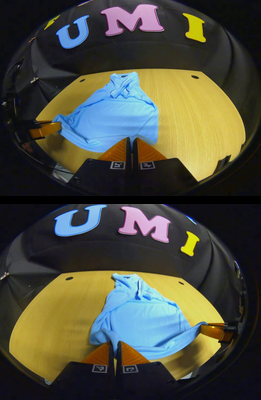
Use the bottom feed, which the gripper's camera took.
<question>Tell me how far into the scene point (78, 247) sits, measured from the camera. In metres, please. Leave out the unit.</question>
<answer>0.350</answer>
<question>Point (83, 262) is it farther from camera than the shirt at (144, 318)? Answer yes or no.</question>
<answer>yes</answer>
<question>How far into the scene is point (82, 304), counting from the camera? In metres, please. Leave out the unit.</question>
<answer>0.264</answer>
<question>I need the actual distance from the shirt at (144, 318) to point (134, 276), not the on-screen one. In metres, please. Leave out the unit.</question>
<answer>0.322</answer>
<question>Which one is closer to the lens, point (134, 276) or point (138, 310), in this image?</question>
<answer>point (138, 310)</answer>
